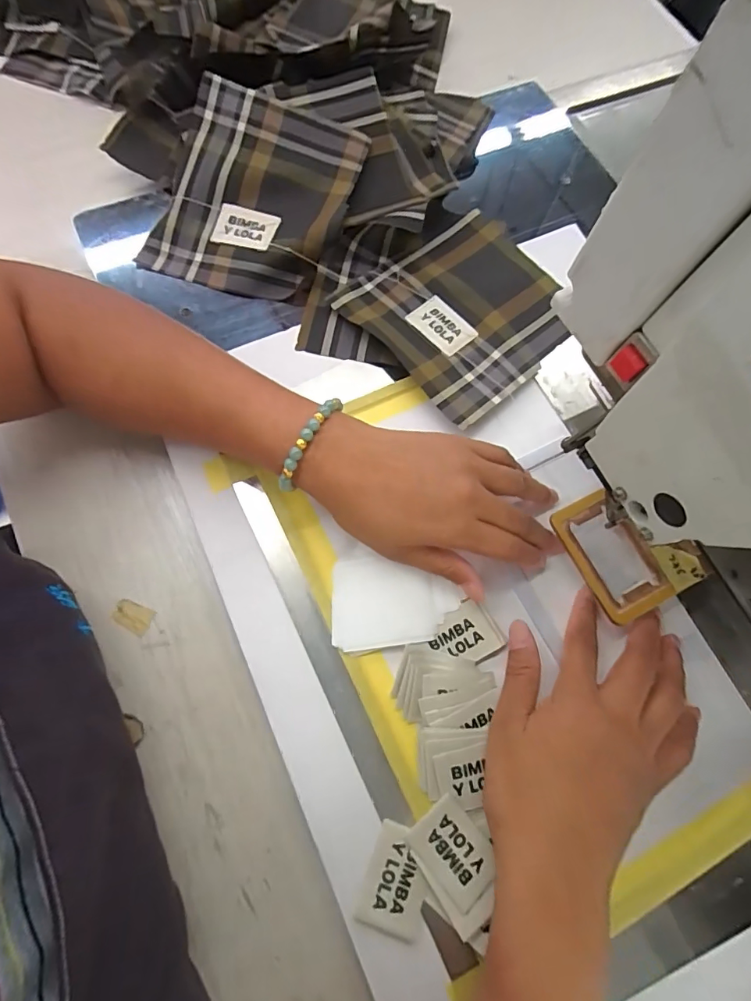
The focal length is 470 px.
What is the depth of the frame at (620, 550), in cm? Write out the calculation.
Edges: (576, 500), (647, 614)
Real span ≈ 8.8 cm
Span in the image = √((647 - 576)² + (614 - 500)²) = 134 px
Depth = focal length × real span / span in the image = 470 × 8.8 / 134 = 30.9 cm
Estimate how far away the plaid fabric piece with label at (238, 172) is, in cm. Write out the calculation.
Edges: (285, 104), (219, 289)
Real span ≈ 15.7 cm
Span in the image = √((285 - 219)² + (289 - 104)²) = 196 px
Depth = focal length × real span / span in the image = 470 × 15.7 / 196 = 37.6 cm
